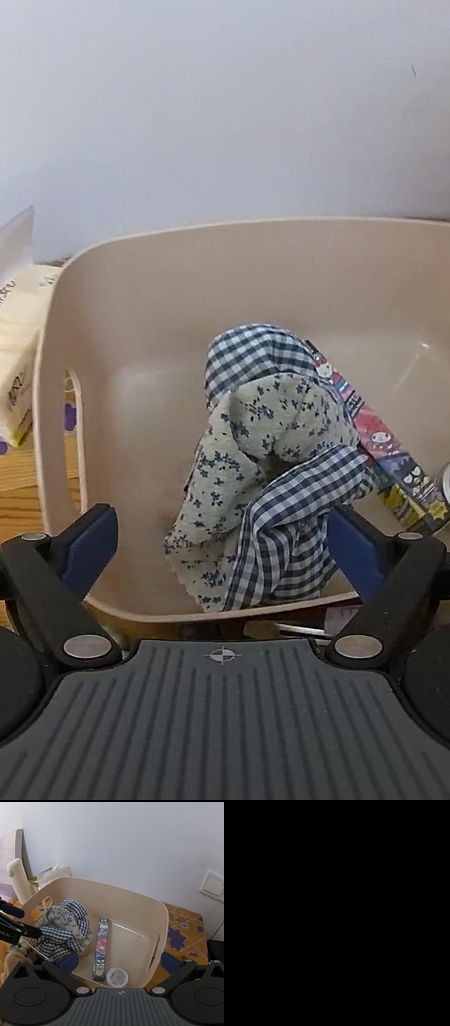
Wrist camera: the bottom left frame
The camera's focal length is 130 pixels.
Q1. Find the real distance, not the image one, between the box at <102, 948> and the cloth at <65, 928>. A rough figure will do.
A1. roughly 93 mm

Q2. Next, the distance between the spot at pixel <162, 929> and the spot at pixel <153, 875>. A rough figure will do.
A2. roughly 229 mm

Q3. What depth does the camera see the cloth at <65, 928> at? A rough figure will do.
A3. roughly 229 mm

Q4. how far apart the spot at pixel <63, 939> and the spot at pixel <90, 978>
A rough figure will do.
A4. roughly 101 mm

Q5. In the actual world, the spot at pixel <107, 954> is how far from the spot at pixel <137, 922>? A rough figure will do.
A5. roughly 106 mm

Q6. Pick the nearer of the spot at pixel <167, 984> and the box at <102, 948>.
A6. the spot at pixel <167, 984>

Q7. quick check: the spot at pixel <63, 939> or the spot at pixel <137, 922> closer to cam?
A7. the spot at pixel <63, 939>

Q8. Is the camera more than 400 mm away from the spot at pixel <107, 954>? Answer yes or no.
A8. no

